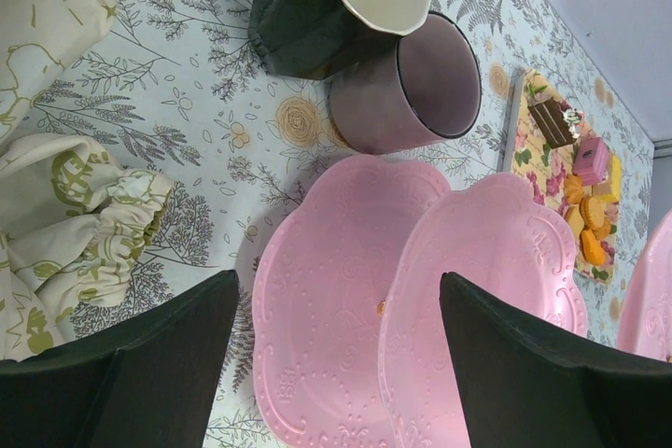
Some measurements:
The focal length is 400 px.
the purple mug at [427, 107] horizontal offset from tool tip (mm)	right by 70
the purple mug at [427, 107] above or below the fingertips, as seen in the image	above
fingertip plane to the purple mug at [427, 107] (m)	0.210
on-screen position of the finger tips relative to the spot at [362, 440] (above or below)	above
